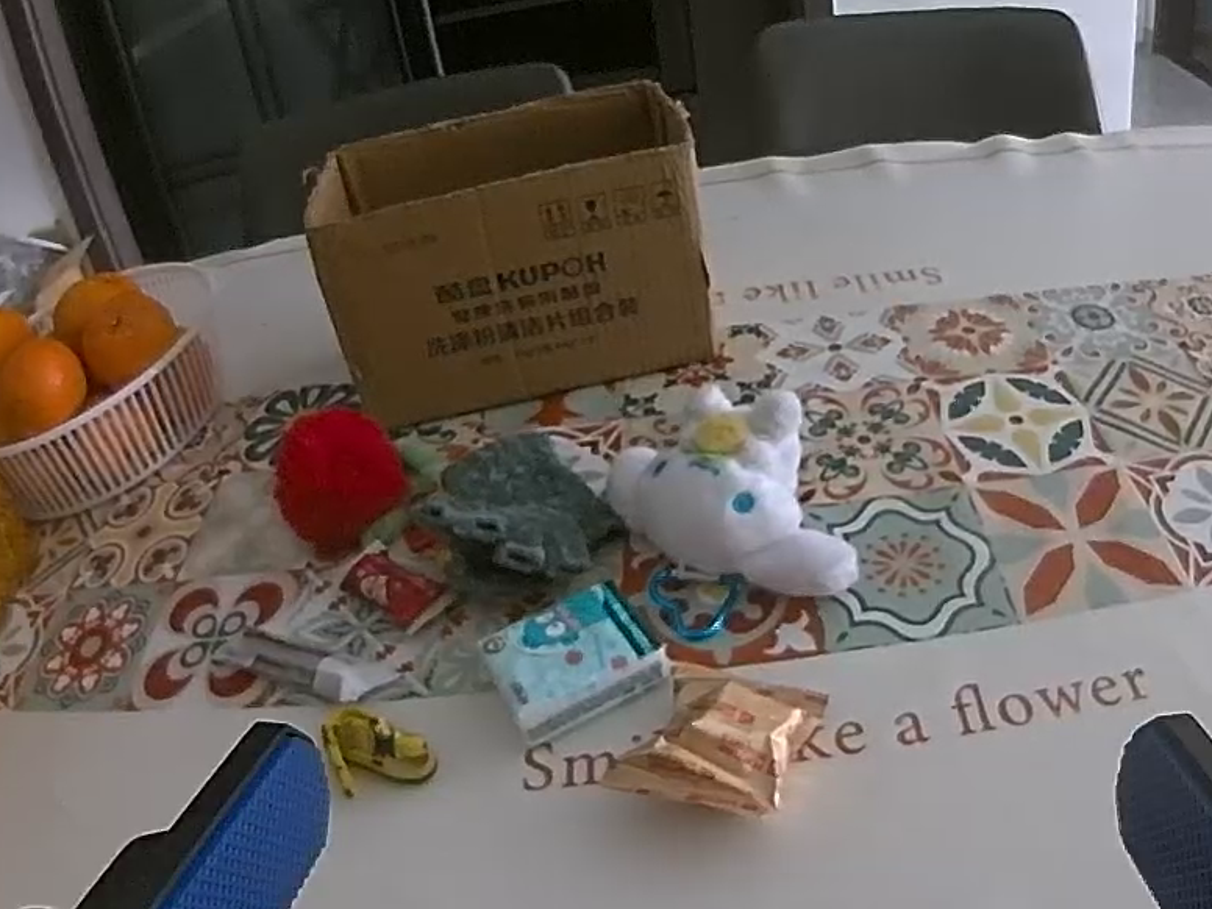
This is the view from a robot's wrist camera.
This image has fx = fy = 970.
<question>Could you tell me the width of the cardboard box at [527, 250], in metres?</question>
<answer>0.226m</answer>
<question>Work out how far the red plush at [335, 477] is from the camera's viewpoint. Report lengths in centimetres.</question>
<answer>48.9cm</answer>
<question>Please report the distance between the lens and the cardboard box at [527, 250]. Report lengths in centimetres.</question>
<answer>54.2cm</answer>
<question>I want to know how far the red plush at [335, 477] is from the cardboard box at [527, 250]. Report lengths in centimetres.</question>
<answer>16.9cm</answer>
